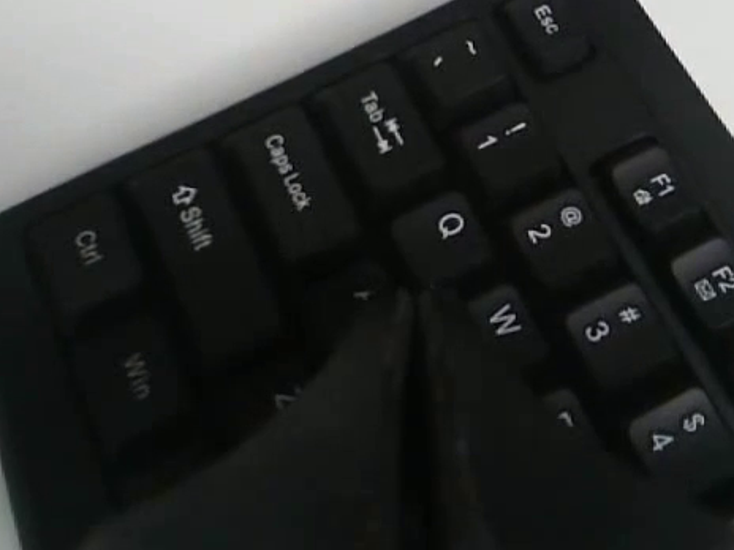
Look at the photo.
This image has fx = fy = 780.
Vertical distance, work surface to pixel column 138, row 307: 1.7 cm
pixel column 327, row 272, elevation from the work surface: 1.8 cm
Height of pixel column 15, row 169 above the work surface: 0.0 cm
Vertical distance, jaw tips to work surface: 2.8 cm
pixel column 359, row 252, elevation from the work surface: 1.8 cm
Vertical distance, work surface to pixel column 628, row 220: 1.9 cm
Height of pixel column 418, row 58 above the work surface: 1.9 cm
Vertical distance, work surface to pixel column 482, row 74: 1.9 cm
